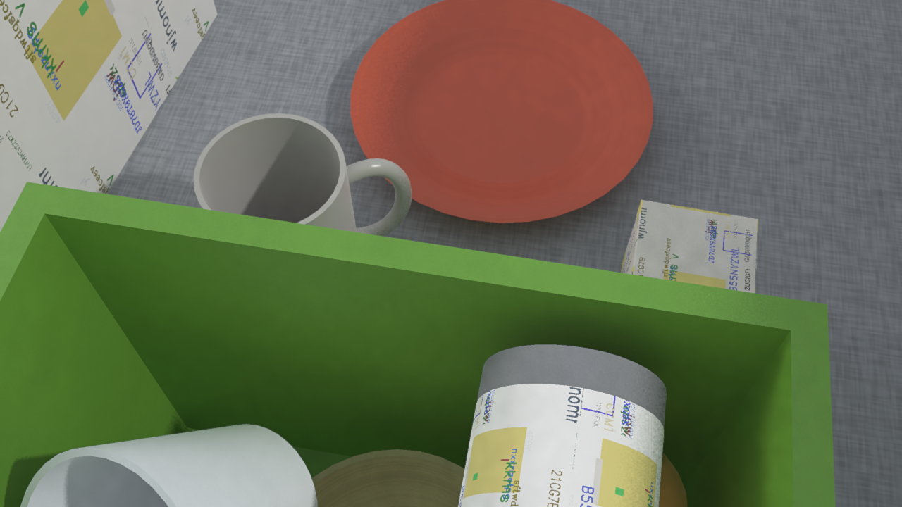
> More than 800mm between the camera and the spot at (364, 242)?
No
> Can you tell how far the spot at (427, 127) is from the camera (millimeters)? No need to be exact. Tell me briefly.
About 644mm.
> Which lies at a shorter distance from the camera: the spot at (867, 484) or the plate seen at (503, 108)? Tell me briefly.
It looks like the spot at (867, 484) is nearer.
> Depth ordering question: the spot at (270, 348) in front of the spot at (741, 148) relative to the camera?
Yes
